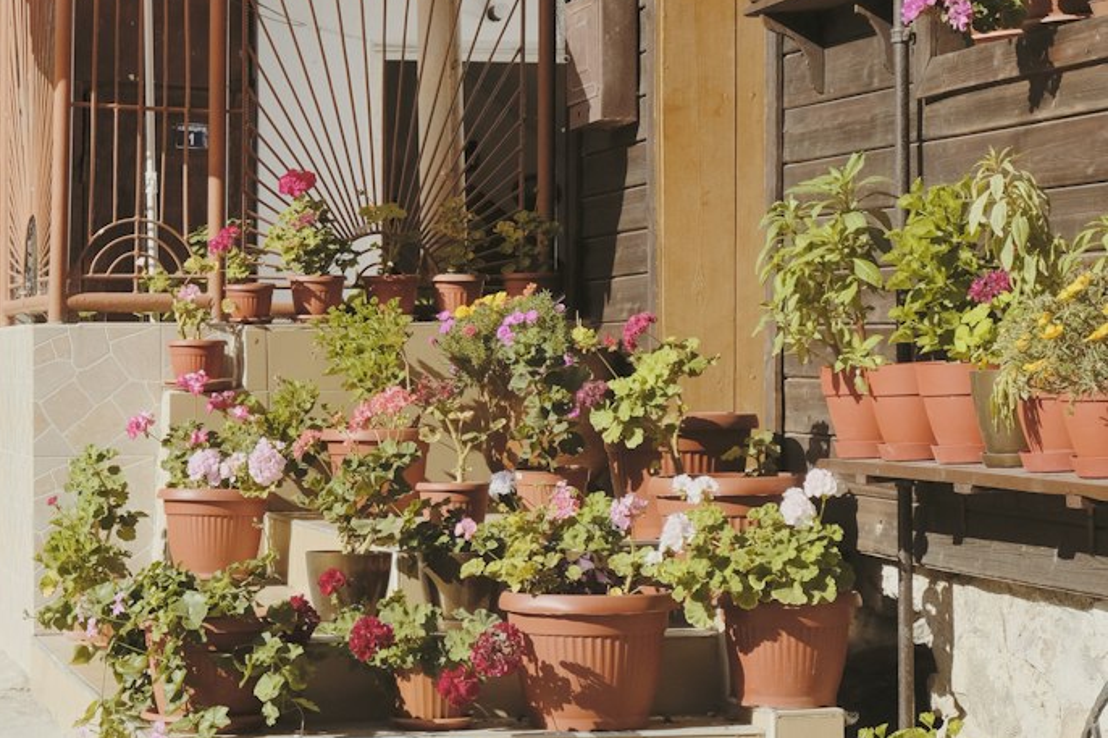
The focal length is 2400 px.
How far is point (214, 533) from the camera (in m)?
7.566
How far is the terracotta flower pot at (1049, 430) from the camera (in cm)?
519.9
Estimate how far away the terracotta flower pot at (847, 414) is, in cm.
604.3
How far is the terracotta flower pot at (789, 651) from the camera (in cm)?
628.9
